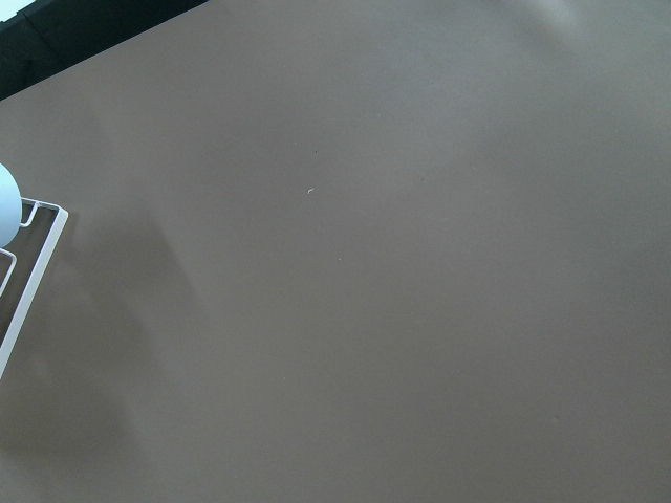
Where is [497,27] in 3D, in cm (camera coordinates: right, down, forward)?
(17.7, -24.9, 53.4)

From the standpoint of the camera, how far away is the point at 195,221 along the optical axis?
0.47 m

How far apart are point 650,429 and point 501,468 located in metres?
0.13

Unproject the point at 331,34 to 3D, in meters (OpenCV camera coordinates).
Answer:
(-0.005, -0.244, 0.539)

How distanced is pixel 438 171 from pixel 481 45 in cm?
16.2

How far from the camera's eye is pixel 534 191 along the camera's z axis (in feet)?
1.54

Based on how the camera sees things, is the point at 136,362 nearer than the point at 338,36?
Yes

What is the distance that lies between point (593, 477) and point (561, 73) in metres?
0.39

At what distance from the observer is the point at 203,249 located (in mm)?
461

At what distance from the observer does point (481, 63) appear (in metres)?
0.52

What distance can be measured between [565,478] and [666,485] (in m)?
0.08

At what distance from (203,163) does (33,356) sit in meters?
0.24

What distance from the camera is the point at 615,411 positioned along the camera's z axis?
1.320 feet

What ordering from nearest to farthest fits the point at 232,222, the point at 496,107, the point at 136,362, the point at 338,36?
the point at 136,362 → the point at 232,222 → the point at 496,107 → the point at 338,36

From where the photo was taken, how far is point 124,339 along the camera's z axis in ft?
1.43

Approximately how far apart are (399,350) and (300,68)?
31.6 centimetres

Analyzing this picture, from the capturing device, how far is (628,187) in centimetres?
46.8

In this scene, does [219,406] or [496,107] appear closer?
[219,406]

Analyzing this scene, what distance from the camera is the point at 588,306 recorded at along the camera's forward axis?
432mm

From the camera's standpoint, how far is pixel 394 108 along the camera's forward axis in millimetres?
505

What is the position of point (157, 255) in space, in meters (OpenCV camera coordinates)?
(-0.169, 0.001, 0.461)

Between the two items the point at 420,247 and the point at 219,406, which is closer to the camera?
the point at 219,406

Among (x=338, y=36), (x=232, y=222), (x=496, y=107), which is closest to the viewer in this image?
(x=232, y=222)
